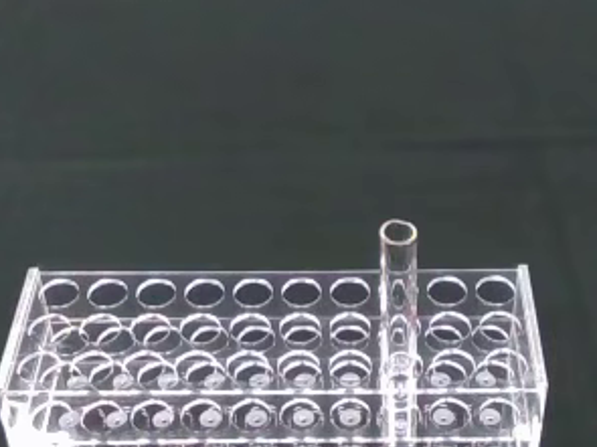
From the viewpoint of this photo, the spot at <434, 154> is 0.799 metres away.
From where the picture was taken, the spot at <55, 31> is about 0.916 metres away.
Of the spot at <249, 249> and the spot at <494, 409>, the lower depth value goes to the spot at <494, 409>.
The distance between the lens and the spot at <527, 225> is 0.745 metres.
